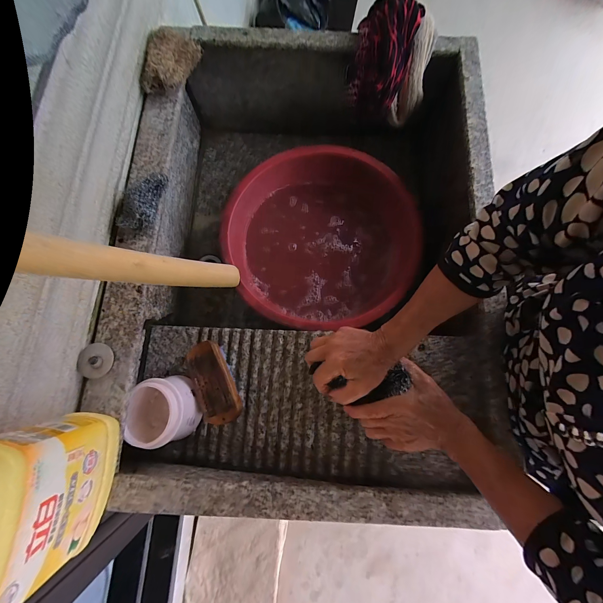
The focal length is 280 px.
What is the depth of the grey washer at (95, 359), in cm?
37.5
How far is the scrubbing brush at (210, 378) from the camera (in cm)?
44.0
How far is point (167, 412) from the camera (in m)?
0.38
